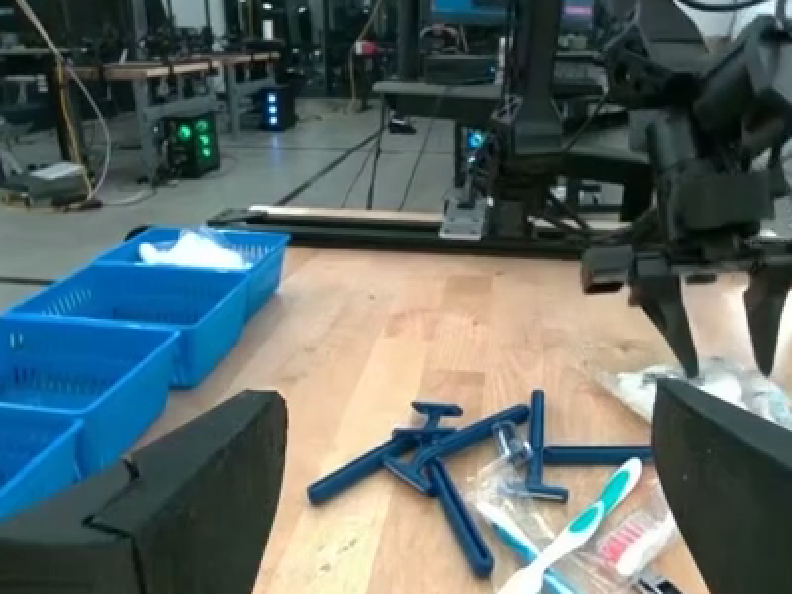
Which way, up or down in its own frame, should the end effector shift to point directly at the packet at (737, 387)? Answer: down
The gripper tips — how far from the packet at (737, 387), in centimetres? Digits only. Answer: 43.4
